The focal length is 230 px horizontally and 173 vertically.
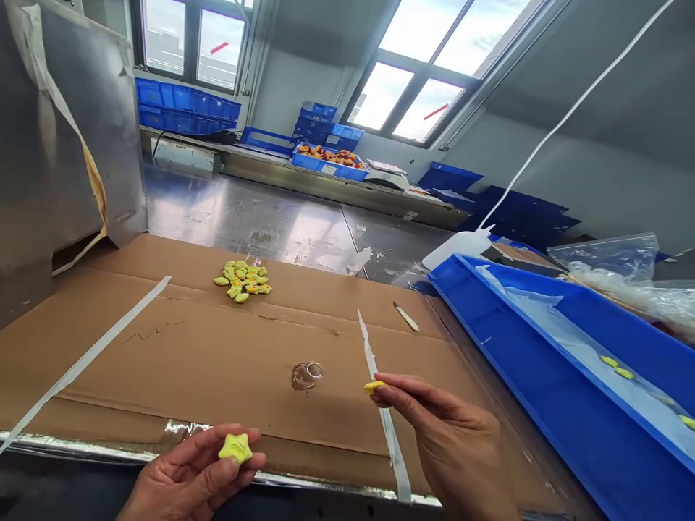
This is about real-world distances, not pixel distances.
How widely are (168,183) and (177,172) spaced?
0.105m

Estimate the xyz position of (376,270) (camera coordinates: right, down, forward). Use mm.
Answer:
(71, 37, 685)

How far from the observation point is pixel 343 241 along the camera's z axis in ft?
2.509

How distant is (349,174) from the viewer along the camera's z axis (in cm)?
114.6

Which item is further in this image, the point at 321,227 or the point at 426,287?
the point at 321,227

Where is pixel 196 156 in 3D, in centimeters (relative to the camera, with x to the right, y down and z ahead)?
(-70.1, -67.4, 92.0)

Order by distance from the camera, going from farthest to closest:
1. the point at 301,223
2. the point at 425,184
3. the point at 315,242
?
1. the point at 425,184
2. the point at 301,223
3. the point at 315,242

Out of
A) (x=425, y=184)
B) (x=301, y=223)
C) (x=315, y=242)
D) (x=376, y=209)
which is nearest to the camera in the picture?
(x=315, y=242)

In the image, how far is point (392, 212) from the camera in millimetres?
1517

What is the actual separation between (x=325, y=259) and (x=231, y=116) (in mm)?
1329

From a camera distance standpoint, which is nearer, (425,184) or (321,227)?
(321,227)

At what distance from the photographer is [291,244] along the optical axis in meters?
0.622

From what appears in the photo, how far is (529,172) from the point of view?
3.364 metres

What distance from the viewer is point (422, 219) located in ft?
5.125

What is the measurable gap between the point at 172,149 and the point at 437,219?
5.114ft

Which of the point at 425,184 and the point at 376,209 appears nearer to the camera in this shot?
the point at 376,209

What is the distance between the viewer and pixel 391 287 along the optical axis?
2.059 ft

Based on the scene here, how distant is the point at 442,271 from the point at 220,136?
1316 mm

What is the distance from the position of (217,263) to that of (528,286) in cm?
83.6

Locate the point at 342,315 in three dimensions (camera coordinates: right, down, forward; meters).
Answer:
(-0.011, 0.140, 0.451)

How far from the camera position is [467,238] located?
2.617 feet

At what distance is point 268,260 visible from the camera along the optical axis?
50.4 cm

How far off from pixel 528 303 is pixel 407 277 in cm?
36.6
